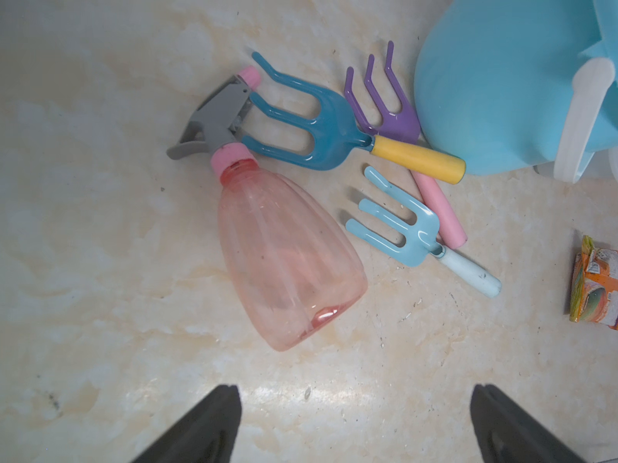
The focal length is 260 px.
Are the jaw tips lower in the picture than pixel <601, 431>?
No

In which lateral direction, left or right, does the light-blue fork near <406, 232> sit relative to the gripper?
Right

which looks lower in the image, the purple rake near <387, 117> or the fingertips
The fingertips

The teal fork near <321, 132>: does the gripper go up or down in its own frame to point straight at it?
Up

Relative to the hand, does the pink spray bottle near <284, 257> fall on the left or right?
Left

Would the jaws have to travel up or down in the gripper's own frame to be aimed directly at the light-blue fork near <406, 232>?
Down

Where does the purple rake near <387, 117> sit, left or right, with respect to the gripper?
Right

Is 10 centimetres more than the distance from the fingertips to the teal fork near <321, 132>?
No

